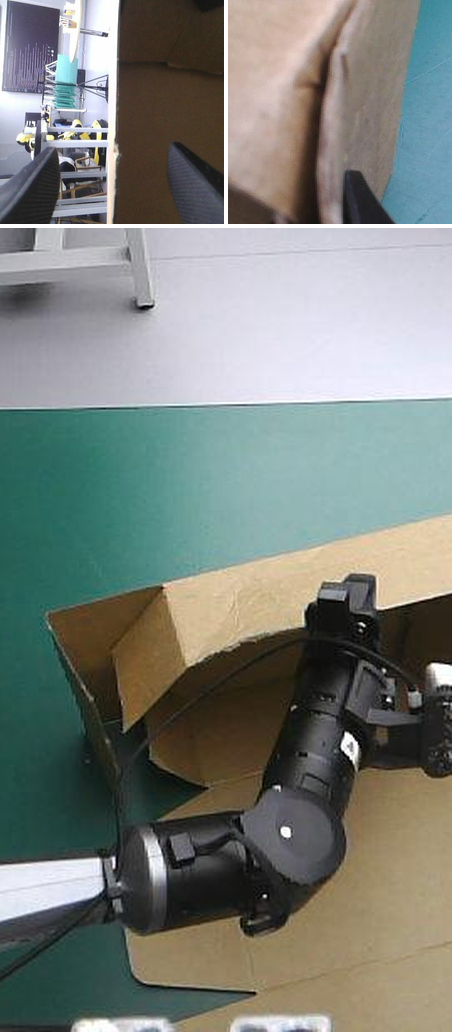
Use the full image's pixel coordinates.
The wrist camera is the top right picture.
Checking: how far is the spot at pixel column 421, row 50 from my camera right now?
roughly 27.7 cm
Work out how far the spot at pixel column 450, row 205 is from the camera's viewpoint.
roughly 23.4 cm
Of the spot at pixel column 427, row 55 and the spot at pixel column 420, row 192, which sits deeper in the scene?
the spot at pixel column 427, row 55
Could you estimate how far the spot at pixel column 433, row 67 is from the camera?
roughly 27.1 cm
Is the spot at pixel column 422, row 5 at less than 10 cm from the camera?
no
